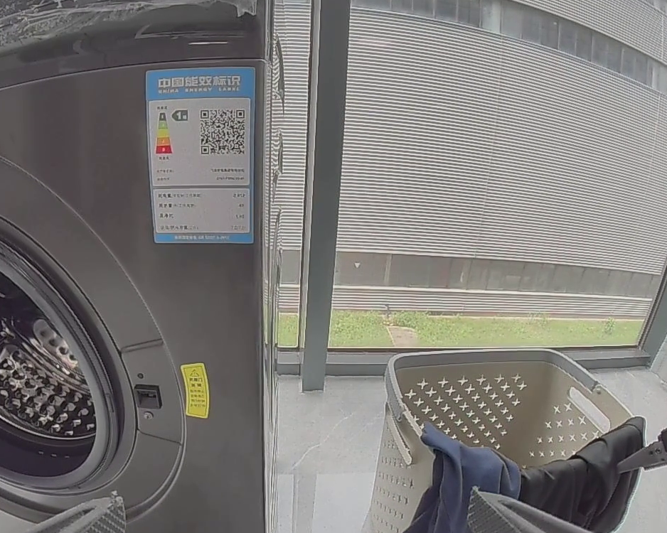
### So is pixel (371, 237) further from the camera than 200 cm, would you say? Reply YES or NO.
NO

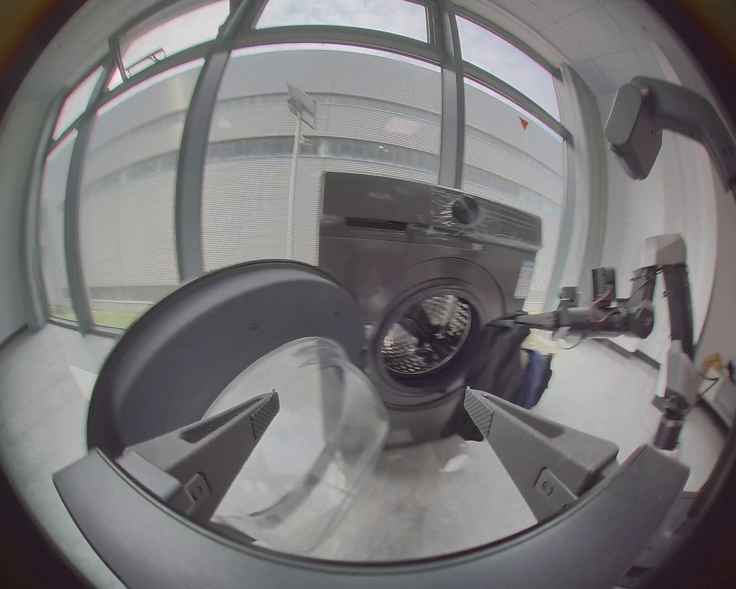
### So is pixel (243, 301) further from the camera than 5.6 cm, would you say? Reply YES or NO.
YES

